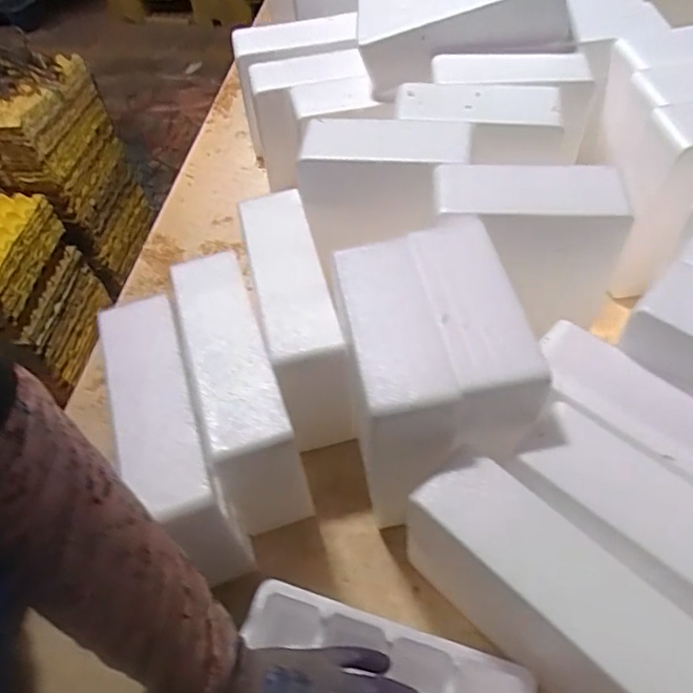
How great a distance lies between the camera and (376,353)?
0.494 metres

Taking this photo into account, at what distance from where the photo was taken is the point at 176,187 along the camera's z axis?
108.0 centimetres

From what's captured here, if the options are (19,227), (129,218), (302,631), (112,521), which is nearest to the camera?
(112,521)

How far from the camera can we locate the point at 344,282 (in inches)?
21.29

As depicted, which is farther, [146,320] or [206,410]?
[146,320]

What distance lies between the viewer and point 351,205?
71.3 cm

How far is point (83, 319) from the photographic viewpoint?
5.541 feet

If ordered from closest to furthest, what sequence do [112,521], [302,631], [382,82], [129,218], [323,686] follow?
1. [112,521]
2. [323,686]
3. [302,631]
4. [382,82]
5. [129,218]

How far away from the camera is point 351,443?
0.716 meters

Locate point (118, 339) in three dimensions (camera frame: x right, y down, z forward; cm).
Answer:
(-22.1, -0.7, 59.9)

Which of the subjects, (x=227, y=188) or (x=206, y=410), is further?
(x=227, y=188)

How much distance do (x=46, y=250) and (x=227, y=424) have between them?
51.78 inches

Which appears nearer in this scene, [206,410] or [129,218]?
[206,410]

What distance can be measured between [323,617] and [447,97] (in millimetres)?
566

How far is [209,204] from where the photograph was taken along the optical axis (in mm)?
1034

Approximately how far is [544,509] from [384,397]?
0.481ft

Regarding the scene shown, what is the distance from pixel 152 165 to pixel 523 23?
2130 mm

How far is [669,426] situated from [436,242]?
250mm

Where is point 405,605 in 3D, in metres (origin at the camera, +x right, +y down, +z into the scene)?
(0.058, 0.254, 0.608)

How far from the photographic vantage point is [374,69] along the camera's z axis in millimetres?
840

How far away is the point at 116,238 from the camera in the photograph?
1.893 metres

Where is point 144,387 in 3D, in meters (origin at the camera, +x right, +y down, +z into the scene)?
(-0.183, 0.038, 0.561)

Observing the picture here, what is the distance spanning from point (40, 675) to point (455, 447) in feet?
1.495
